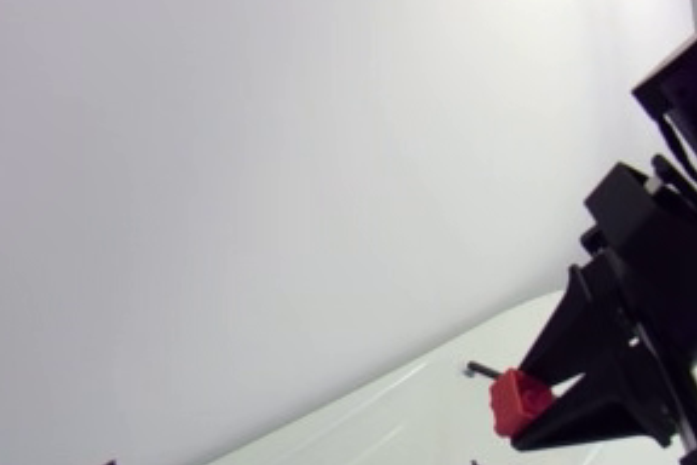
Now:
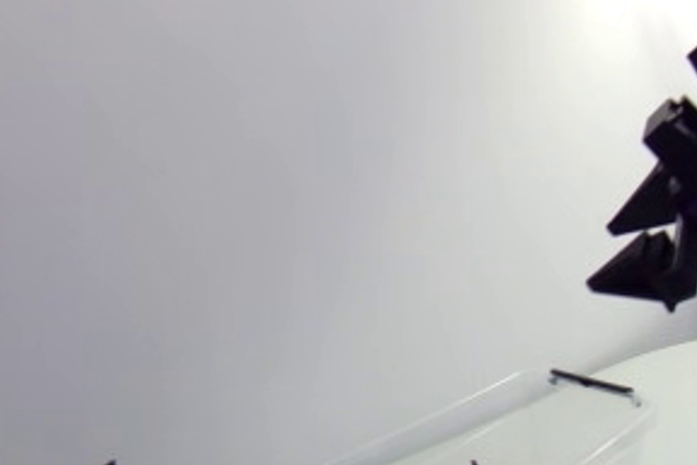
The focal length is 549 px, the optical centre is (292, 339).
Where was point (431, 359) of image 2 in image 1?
[313, 313]
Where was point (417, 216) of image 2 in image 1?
[296, 146]
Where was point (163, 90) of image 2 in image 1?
out of view
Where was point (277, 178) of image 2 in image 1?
[119, 106]
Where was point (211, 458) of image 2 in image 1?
[65, 449]
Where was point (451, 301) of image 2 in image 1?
[336, 245]
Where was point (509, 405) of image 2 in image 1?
[416, 401]
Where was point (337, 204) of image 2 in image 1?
[196, 135]
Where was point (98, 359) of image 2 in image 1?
out of view
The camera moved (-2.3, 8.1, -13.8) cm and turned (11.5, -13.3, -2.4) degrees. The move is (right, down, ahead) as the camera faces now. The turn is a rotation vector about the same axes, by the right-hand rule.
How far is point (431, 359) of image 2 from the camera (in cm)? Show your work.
Same point in image 1: (313, 313)
Lens distortion: small
Without the rotation = (313, 313) rotated by (-11.5, 13.3, 2.4) degrees = (444, 429)
Shift in y = 429 - 359 = 70 px
Pixels from centre = 429 - 339 = 90 px
Depth = (focal length * move down - pixels from centre * move ahead) / shift = (549 * 8.1 - 90 * (-13.8)) / 70 = (4446.9 - (-1242)) / 70 = 5688.9 / 70 = 81.3 cm
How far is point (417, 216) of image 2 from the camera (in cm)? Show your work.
Same point in image 1: (296, 146)
Lens distortion: too large to triangulate
Depth ~ 77.2 cm
